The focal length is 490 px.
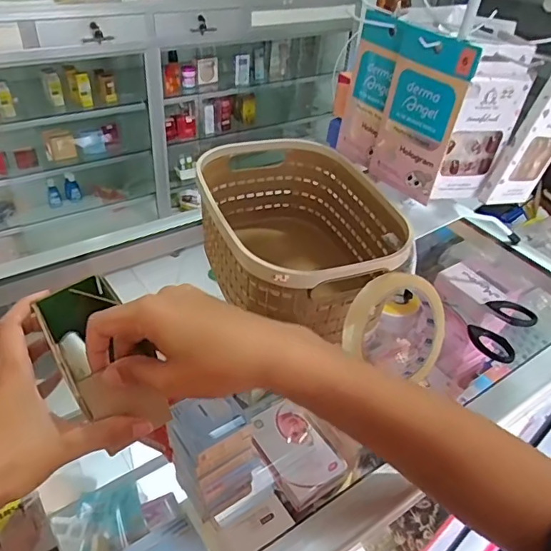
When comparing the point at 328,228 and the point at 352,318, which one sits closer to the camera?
the point at 352,318

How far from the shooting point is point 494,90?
42.4cm

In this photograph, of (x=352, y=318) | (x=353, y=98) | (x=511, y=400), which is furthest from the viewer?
(x=511, y=400)

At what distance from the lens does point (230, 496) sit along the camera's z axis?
0.532 m

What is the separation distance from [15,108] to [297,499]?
5.092 feet

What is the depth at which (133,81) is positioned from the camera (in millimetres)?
2166

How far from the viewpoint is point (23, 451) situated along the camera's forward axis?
0.288 meters

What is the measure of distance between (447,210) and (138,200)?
6.025 ft

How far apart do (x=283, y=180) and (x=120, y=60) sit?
187.0cm

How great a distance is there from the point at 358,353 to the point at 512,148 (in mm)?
244

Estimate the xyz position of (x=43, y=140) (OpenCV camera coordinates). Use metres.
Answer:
(-0.796, -0.462, 1.696)

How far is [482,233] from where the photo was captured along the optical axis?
60.4 centimetres

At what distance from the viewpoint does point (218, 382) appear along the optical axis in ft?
0.931

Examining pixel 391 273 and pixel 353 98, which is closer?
pixel 391 273

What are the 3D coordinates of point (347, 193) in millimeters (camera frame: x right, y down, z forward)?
(75, -85, 514)

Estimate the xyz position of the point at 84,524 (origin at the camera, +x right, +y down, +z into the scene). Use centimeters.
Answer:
(-27.3, 35.6, 70.5)

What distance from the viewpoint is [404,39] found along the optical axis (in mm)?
442

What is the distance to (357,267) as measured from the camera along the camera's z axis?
0.384 meters

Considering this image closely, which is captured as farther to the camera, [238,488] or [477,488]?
[238,488]

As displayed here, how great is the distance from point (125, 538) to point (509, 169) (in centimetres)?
67.6

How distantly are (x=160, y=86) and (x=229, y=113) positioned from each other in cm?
34.6

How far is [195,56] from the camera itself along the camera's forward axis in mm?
1805

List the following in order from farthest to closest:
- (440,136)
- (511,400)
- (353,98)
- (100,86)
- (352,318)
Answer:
(100,86)
(511,400)
(353,98)
(440,136)
(352,318)
